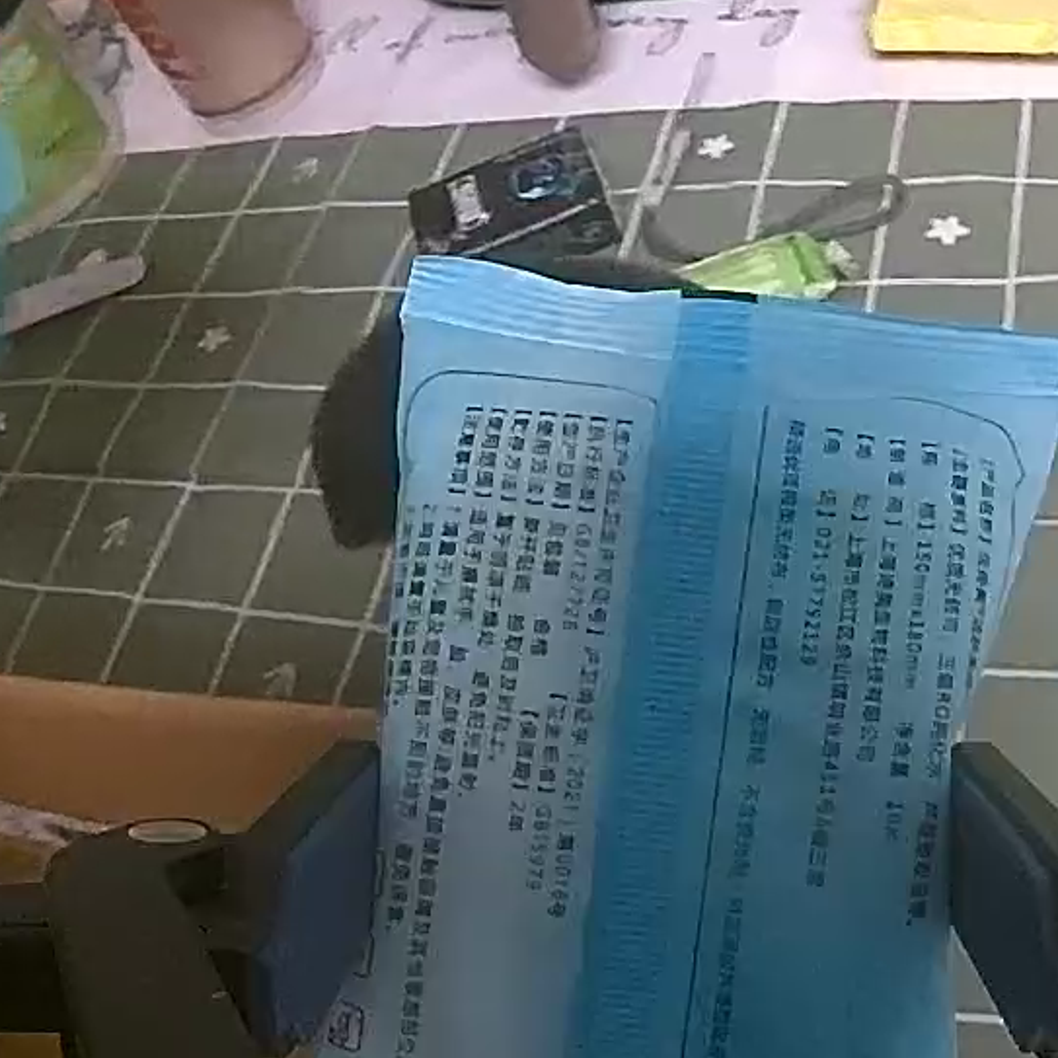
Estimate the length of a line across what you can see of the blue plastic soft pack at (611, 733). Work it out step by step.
Physical span ~ 5.3 cm
Edge pixels: (388, 706), (947, 775)
Span in pixels = sqrt((947 - 388)**2 + (775 - 706)**2) = 563 px
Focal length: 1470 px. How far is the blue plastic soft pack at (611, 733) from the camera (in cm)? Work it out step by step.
Depth = focal length * physical span / span in pixels = 1470 * 5.3 / 563 = 13.8 cm
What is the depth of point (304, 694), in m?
0.455
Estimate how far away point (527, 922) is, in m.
0.127
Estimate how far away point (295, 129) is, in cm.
65.7
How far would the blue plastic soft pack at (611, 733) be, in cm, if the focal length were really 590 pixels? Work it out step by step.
Depth = focal length * physical span / span in pixels = 590 * 5.3 / 563 = 5.6 cm
